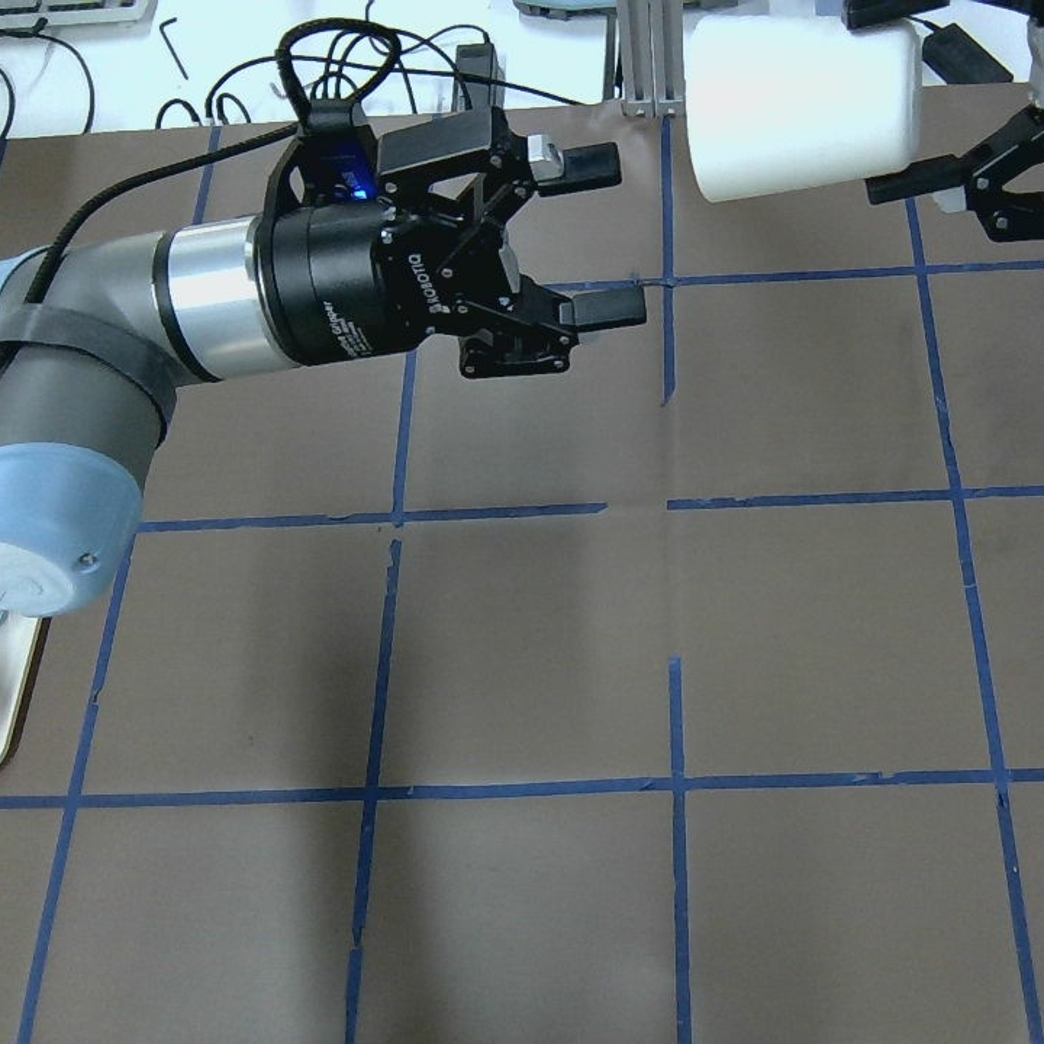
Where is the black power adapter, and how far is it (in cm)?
(953, 54), 115.7 cm
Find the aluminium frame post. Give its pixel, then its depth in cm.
(650, 34), 97.3 cm
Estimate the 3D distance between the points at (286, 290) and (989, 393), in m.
0.651
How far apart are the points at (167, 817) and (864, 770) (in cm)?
54.8
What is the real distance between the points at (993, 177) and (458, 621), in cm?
58.1
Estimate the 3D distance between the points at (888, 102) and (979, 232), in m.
0.654
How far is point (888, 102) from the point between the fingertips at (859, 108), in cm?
2.1
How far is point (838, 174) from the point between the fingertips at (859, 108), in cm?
2.7
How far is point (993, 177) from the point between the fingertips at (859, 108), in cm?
6.1
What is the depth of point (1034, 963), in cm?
71.9
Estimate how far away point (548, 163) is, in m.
0.442
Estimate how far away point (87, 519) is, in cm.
41.4
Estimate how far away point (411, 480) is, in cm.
90.9
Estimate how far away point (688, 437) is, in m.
0.910
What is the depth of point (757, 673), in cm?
81.7
